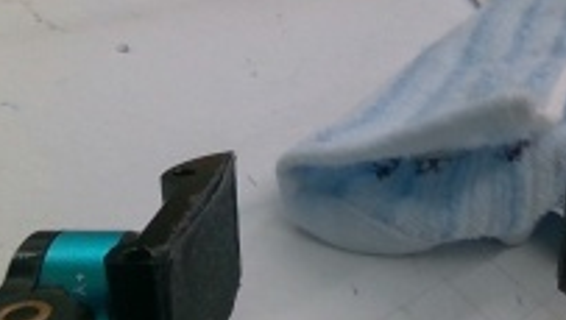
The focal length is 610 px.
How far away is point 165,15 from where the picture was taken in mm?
308

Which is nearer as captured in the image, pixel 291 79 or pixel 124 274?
pixel 124 274

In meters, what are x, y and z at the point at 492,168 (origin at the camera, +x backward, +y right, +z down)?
(-0.190, 0.068, 0.003)

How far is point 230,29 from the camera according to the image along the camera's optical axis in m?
0.30

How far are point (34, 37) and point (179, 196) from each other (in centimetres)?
21.7

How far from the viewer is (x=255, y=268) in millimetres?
184

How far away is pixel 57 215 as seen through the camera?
19.4 cm

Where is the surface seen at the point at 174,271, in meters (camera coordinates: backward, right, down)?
(-0.074, -0.013, 0.013)

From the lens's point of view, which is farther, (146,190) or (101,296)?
(146,190)

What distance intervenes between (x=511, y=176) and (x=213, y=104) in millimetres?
121

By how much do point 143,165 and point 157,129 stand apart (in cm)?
2.2

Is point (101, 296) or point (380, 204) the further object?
point (380, 204)

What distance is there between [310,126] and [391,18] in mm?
121

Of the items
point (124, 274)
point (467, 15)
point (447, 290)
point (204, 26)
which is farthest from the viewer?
point (467, 15)

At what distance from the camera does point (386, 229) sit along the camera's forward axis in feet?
0.62

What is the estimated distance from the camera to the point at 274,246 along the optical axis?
19.2cm

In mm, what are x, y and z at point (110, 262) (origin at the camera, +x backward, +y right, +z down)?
(-73, -20, 12)

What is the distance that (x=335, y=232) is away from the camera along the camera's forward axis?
0.19 metres

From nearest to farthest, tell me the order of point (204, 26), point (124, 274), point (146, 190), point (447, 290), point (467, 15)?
point (124, 274), point (447, 290), point (146, 190), point (204, 26), point (467, 15)

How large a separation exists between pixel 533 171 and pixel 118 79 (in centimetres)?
16.7

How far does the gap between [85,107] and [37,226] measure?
0.211 feet

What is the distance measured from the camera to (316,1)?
340 millimetres

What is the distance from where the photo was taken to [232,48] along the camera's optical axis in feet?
0.94
